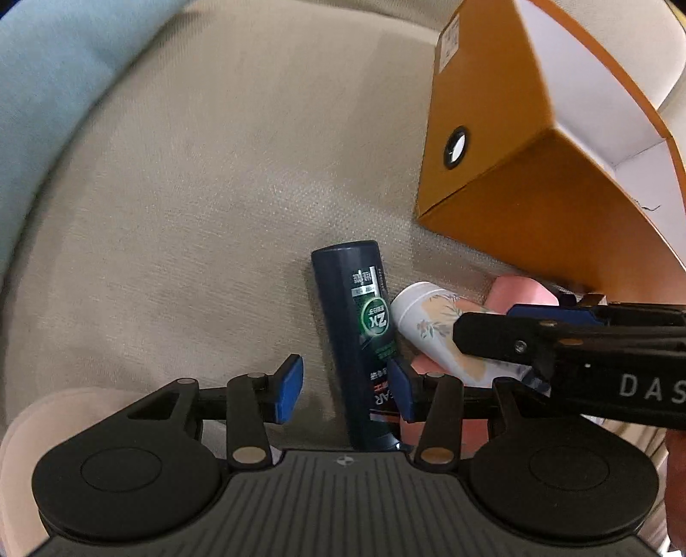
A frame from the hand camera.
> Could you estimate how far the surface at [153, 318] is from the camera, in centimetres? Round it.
approx. 14 centimetres
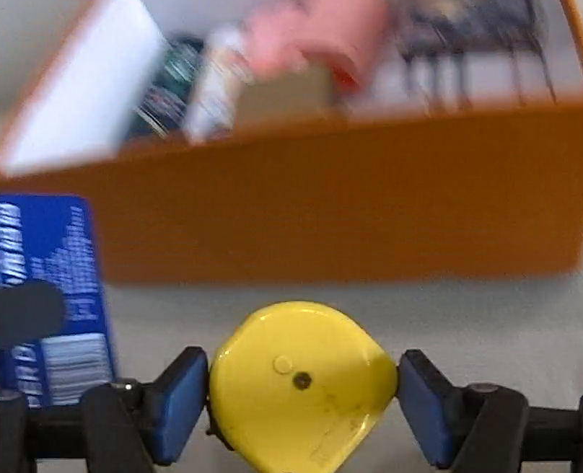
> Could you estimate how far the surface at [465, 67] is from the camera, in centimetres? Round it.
approx. 30 centimetres
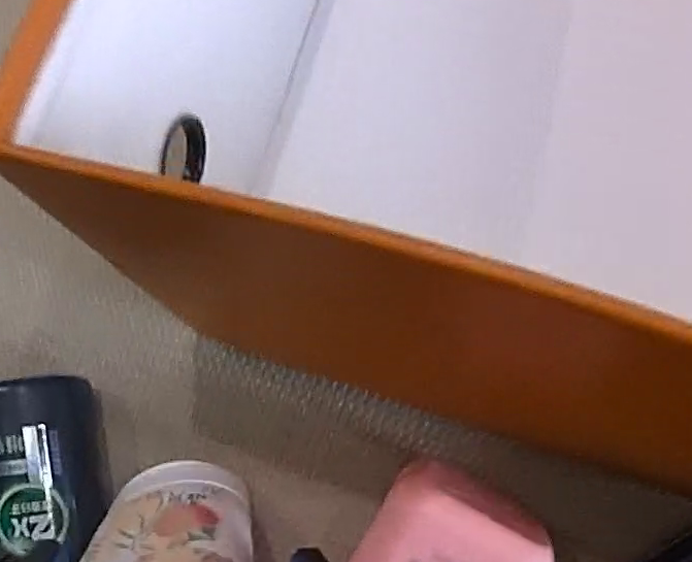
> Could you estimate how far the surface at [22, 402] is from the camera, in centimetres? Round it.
approx. 21 centimetres
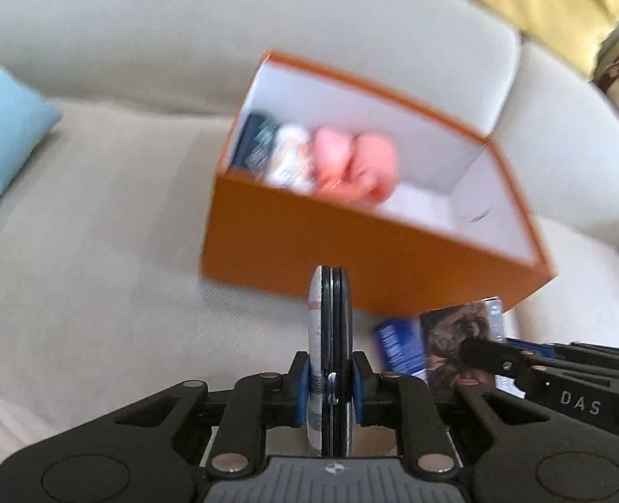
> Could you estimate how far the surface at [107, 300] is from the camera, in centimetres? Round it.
approx. 24 centimetres
